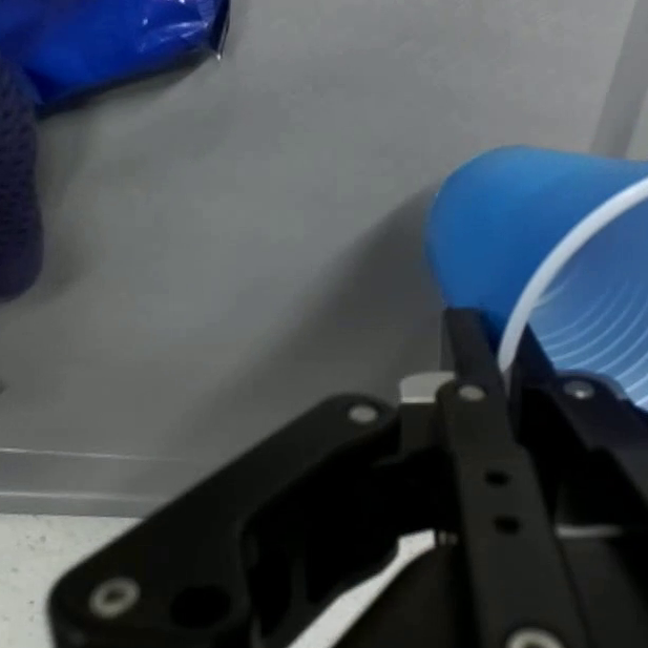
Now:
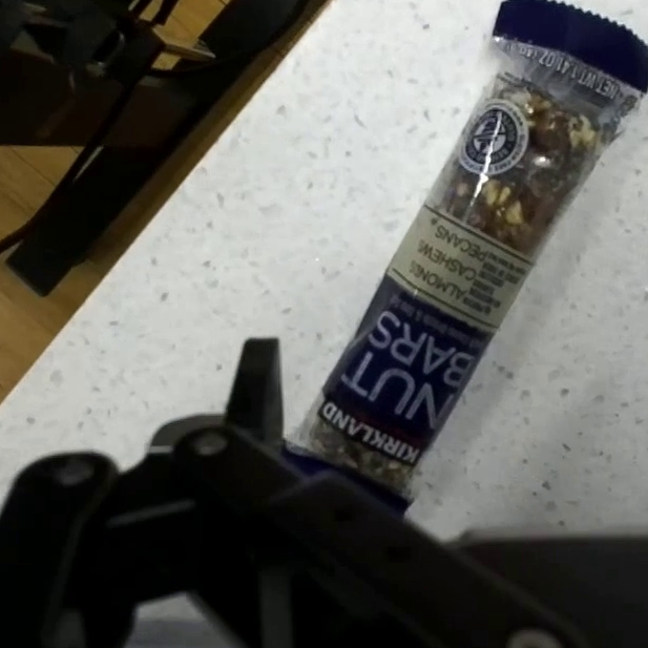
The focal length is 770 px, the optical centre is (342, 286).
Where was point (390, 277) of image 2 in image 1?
out of view
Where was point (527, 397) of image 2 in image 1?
out of view
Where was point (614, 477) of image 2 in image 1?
out of view
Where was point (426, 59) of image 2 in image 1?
out of view
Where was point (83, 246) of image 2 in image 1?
out of view
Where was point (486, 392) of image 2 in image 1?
out of view
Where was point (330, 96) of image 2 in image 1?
out of view
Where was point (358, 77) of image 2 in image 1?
out of view
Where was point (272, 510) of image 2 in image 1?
on the gripper
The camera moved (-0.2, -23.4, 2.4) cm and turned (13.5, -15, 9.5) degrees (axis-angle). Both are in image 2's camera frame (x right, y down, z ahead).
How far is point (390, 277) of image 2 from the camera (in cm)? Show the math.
Same point in image 1: out of view, so can't triangulate
Depth ≈ 22.0 cm
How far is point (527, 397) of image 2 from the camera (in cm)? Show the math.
Same point in image 1: out of view, so can't triangulate
Depth ≈ 23.4 cm
